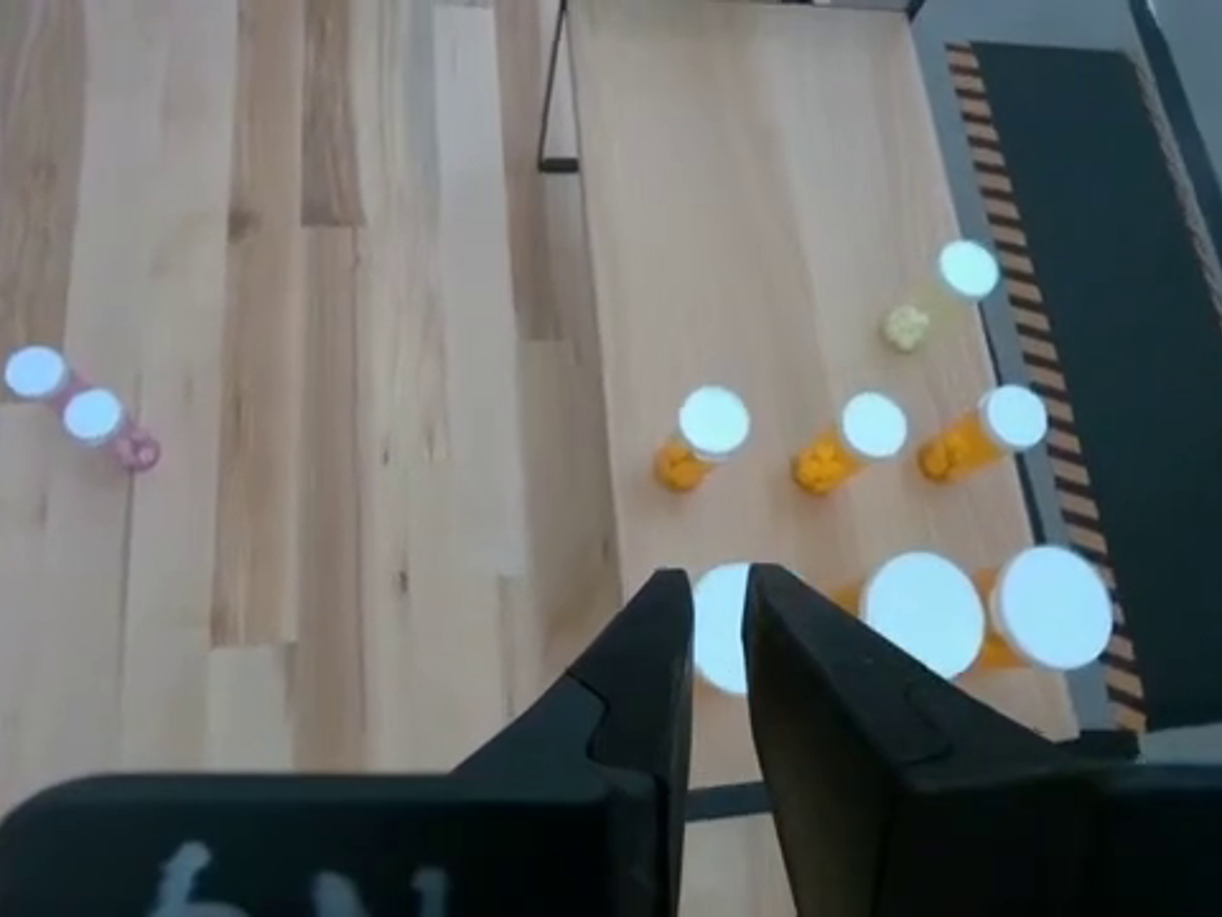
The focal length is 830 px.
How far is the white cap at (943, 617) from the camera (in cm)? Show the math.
Actual size: about 4.6 cm
Opposite edges: (876, 570), (980, 643)
Apparent size = sqrt((980 - 876)^2 + (643 - 570)^2) = 127 px
Distance = focal length * actual size / apparent size = 830 * 4.6 / 127 = 30.1 cm
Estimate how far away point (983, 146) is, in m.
1.768
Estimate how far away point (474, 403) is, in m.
0.511
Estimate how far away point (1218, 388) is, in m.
1.680
